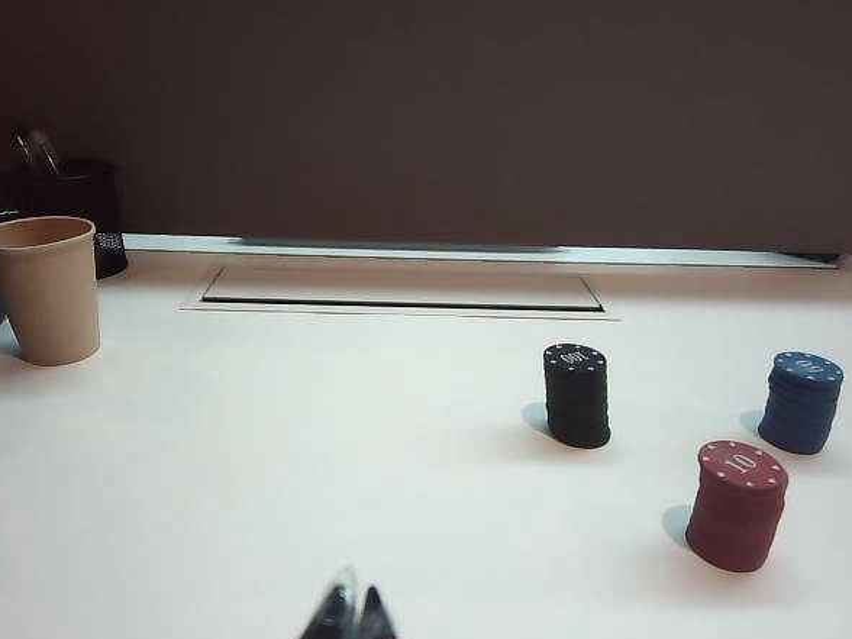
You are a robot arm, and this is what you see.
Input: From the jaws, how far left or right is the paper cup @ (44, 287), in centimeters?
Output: 25.3 left
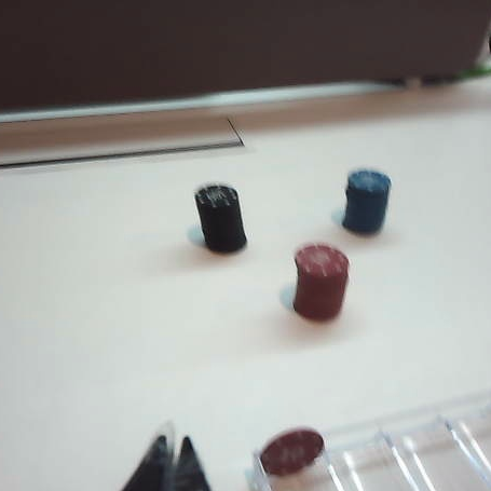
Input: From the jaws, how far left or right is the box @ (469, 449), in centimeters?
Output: 16.1 right
